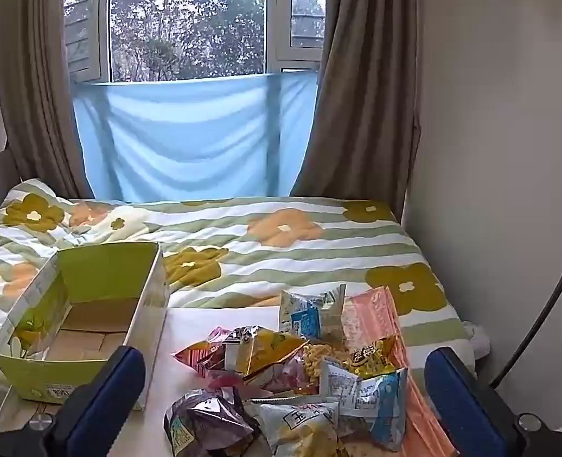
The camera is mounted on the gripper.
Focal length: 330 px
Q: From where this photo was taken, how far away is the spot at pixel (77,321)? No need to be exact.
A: The spot at pixel (77,321) sits about 566mm away.
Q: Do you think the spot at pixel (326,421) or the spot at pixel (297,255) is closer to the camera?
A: Going with the spot at pixel (326,421).
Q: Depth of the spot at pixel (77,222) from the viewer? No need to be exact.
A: I'd estimate 1320mm.
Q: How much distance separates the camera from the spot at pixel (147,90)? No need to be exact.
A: Maybe 1540mm.
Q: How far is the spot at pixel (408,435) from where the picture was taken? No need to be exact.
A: The camera is 353mm from the spot at pixel (408,435).
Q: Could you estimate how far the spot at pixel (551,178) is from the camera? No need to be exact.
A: Roughly 639mm.
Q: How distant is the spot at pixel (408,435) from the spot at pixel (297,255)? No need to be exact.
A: Around 830mm, point to point.
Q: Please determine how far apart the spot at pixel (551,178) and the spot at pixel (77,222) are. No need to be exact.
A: Close to 1765mm.
